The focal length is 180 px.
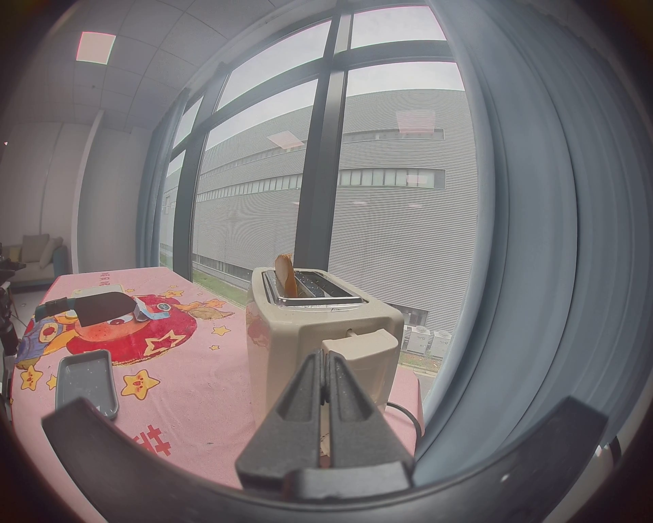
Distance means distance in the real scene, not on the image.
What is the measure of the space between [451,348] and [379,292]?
319 mm

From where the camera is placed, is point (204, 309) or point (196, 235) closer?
point (204, 309)

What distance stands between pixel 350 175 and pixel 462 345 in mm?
696

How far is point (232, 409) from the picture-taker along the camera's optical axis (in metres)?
0.17

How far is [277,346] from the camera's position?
9.8cm

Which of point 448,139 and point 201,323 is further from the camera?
point 448,139

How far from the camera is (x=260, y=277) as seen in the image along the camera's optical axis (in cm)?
21.8

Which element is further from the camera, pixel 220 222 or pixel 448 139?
pixel 220 222

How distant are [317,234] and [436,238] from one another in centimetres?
44.1

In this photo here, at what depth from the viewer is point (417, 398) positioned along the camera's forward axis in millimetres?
210

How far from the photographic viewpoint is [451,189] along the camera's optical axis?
1.670 ft

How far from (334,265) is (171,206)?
6.842 feet

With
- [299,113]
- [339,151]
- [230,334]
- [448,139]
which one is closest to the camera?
[230,334]

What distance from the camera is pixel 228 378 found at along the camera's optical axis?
0.22 m

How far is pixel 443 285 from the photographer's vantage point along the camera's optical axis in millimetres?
539

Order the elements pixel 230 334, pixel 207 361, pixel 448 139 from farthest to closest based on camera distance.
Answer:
pixel 448 139, pixel 230 334, pixel 207 361

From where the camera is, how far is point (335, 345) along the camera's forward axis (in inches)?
3.77

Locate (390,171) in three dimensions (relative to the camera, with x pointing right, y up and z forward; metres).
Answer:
(0.249, 0.342, 0.607)

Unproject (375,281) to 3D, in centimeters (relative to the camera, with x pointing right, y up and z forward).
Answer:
(19.0, -7.9, 65.6)

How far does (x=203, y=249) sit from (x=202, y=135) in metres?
1.16

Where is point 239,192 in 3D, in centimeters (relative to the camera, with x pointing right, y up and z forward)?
(-55.7, 44.2, 103.9)

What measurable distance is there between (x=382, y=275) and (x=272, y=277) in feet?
1.68

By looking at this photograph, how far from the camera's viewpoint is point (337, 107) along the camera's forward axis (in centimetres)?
65.5
